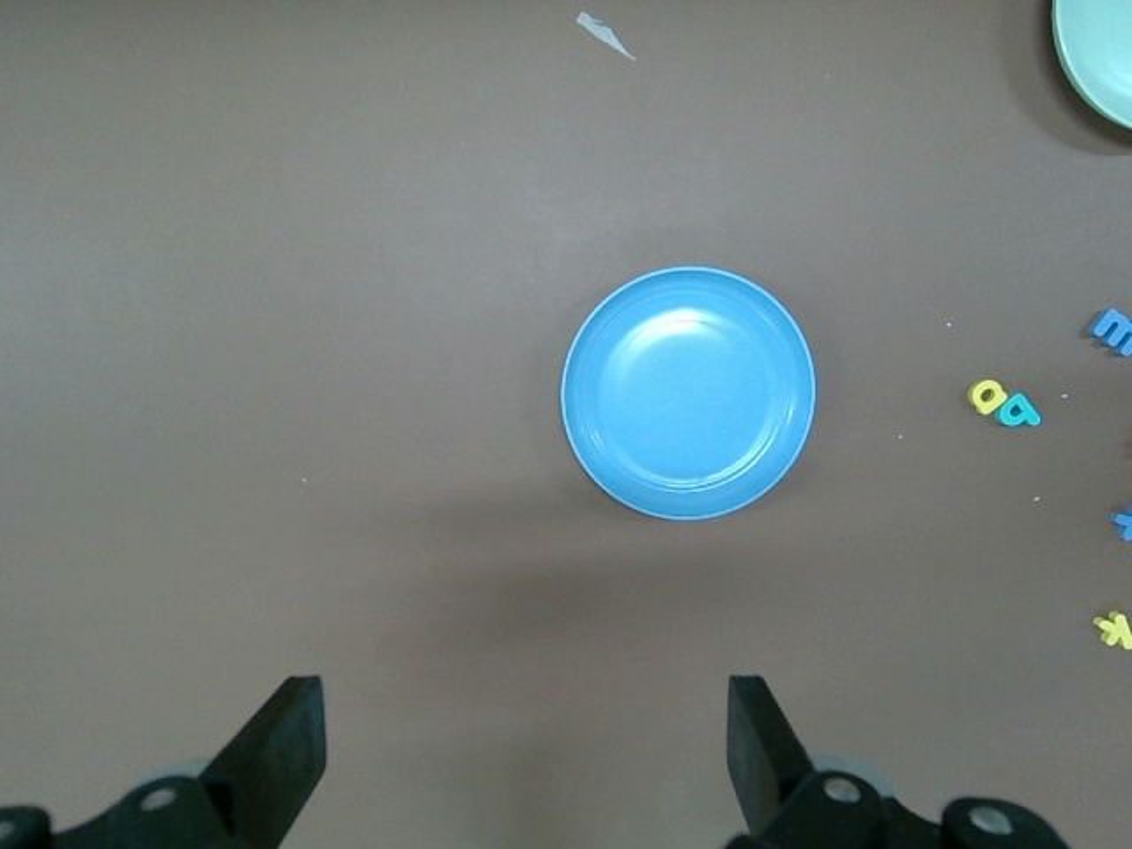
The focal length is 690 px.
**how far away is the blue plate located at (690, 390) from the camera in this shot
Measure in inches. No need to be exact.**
22

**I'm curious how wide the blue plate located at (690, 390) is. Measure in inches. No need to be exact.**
8

